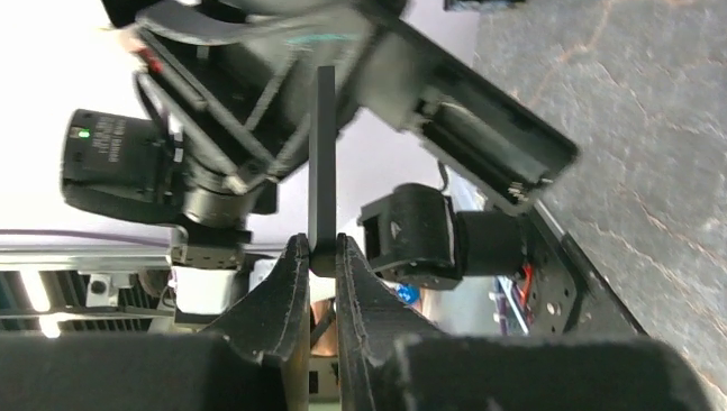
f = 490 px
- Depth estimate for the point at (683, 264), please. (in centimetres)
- About 27.8 centimetres
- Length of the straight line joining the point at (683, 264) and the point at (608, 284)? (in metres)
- About 0.077 metres
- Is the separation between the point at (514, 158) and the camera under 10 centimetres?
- No
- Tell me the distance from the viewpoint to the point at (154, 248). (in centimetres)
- About 80.0 centimetres
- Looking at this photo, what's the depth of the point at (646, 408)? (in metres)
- About 0.032 metres
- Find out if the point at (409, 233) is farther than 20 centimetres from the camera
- Yes
